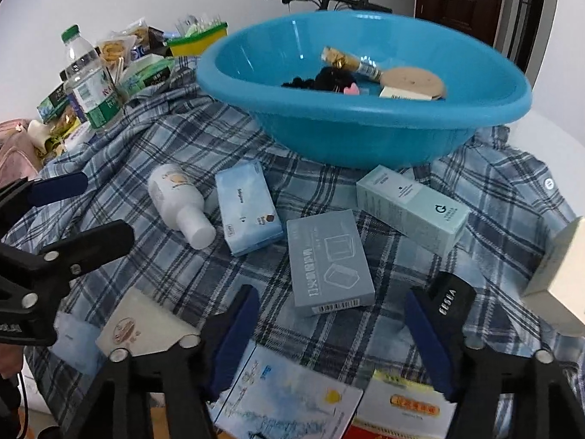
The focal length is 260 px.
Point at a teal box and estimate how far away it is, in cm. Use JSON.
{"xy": [411, 213], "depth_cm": 16.2}
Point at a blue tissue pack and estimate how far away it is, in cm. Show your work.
Position in the image: (246, 207)
Opposite edges: (220, 215), (271, 197)
Size in the image = sqrt((271 - 220)^2 + (215 - 197)^2) = 54 px
Real size: about 4.1 cm
Distance from the camera = focal length * real size / size in the image = 260 * 4.1 / 54 = 19.7 cm
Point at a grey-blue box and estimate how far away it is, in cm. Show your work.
Position in the image: (328, 262)
Opposite edges: (290, 268), (365, 256)
Size in the image = sqrt((365 - 290)^2 + (268 - 256)^2) = 76 px
Real size: about 4.6 cm
Distance from the camera = focal length * real size / size in the image = 260 * 4.6 / 76 = 15.7 cm
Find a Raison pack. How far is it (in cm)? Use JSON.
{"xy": [287, 406], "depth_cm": 10.7}
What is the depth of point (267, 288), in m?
0.173
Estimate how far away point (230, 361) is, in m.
0.075
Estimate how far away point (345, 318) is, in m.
0.157
